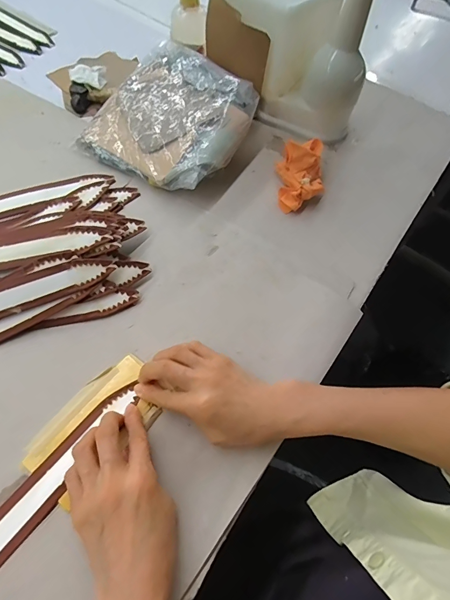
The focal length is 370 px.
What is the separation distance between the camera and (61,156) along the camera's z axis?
21.51 inches

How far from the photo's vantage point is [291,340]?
0.408m

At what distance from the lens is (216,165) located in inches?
19.67

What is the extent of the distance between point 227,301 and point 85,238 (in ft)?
0.579

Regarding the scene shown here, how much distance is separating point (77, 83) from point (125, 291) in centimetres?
39.7

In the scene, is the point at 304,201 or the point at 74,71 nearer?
the point at 304,201

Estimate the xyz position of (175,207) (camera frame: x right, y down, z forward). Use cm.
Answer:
(-6.8, -12.8, 50.8)

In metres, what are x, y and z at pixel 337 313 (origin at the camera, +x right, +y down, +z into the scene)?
(0.131, 0.015, 0.432)

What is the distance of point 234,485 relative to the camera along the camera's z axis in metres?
0.339

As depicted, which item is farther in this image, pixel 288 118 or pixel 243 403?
pixel 288 118

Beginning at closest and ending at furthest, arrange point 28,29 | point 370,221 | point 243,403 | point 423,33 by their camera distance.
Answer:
point 243,403 → point 370,221 → point 28,29 → point 423,33

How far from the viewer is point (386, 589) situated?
0.268 m

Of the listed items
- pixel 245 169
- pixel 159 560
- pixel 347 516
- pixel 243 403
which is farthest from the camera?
pixel 245 169

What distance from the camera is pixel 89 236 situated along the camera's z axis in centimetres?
41.4

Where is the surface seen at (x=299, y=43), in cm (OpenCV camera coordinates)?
(10.6, -36.6, 52.8)

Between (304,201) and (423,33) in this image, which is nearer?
(304,201)

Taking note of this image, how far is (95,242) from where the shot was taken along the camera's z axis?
41.4 centimetres

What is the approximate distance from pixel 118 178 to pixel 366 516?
0.528 meters

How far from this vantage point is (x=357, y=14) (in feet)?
1.606

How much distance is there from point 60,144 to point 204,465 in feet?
1.652

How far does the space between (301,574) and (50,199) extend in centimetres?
54.2

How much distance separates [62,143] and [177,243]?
26.2cm

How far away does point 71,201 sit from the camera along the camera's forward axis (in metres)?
0.487
